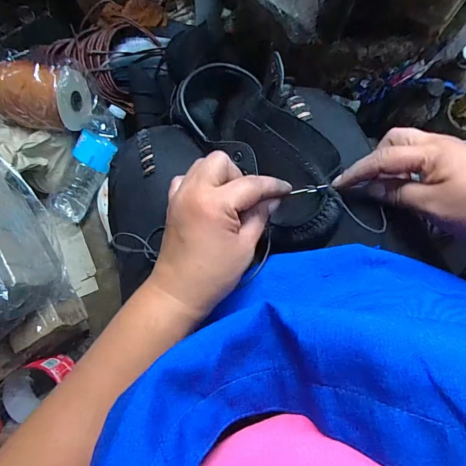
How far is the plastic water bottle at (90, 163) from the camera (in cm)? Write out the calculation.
Opposite edges: (117, 106), (62, 219)
Real size ≈ 25.5 cm
Size in the image = √((117 - 62)² + (219 - 106)²) = 126 px
Focal length ≈ 350 px
Distance = focal length · real size / size in the image = 350 · 25.5 / 126 = 70.8 cm
